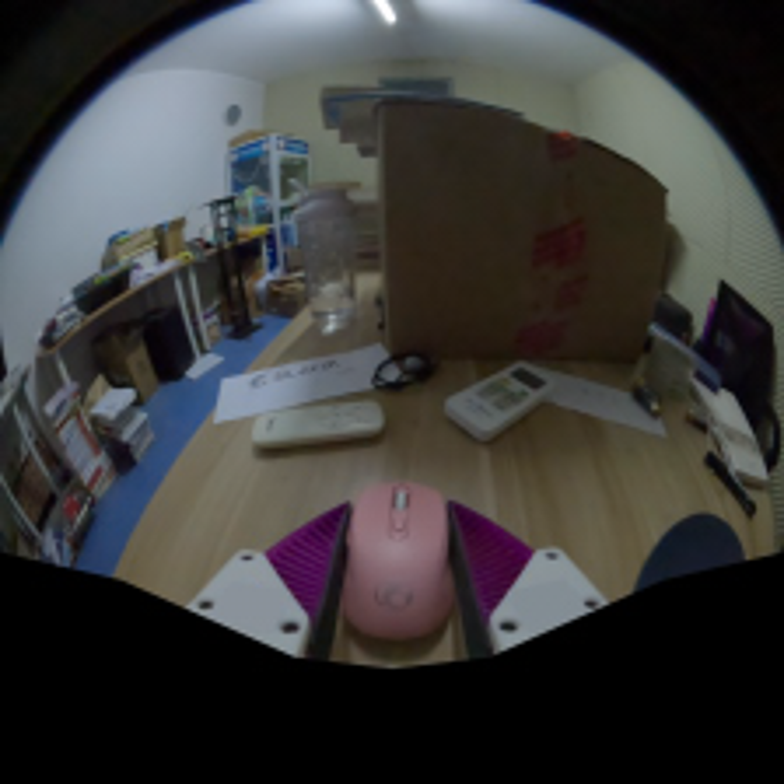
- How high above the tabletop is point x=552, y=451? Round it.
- 0 cm
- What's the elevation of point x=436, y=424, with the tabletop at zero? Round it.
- 0 cm
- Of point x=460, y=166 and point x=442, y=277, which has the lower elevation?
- point x=442, y=277
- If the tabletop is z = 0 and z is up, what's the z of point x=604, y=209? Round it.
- 22 cm
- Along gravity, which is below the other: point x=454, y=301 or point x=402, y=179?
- point x=454, y=301
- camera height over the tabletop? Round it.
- 19 cm
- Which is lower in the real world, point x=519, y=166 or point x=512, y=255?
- point x=512, y=255
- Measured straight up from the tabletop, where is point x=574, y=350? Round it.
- 2 cm
